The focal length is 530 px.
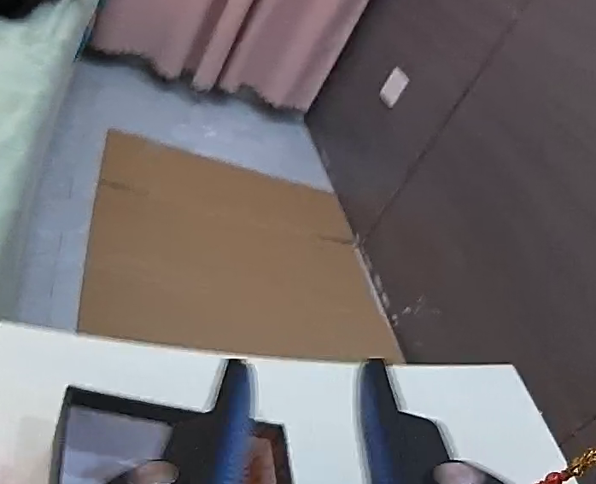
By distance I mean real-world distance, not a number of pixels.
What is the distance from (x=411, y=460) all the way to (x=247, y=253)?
1085 millimetres

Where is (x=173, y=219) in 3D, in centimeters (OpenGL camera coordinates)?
(-27.2, 4.8, -113.0)

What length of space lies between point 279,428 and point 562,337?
712 millimetres

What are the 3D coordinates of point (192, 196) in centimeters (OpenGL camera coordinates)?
(-25.0, 10.7, -122.9)

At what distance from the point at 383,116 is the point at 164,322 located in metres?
0.85

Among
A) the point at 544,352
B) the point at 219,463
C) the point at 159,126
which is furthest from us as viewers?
the point at 159,126

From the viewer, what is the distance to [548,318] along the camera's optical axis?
2.694 feet

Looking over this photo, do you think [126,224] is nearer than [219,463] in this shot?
No

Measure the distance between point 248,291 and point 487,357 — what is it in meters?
0.49

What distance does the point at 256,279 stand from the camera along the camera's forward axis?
1.11 metres

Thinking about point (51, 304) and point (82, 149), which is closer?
point (51, 304)

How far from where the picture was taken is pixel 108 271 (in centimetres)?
93.3

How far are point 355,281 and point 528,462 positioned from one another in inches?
35.15

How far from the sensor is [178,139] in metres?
1.39

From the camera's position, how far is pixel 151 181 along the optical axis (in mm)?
1196

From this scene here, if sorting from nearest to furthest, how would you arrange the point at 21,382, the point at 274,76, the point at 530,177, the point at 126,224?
the point at 21,382 < the point at 530,177 < the point at 126,224 < the point at 274,76

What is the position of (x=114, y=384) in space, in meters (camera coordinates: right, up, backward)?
(-0.103, -0.080, -0.277)

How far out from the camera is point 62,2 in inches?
25.34

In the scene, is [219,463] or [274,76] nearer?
[219,463]

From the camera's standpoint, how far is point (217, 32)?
1473mm

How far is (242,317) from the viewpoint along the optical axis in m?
1.01

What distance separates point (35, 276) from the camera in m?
0.84

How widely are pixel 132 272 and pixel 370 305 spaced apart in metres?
0.56
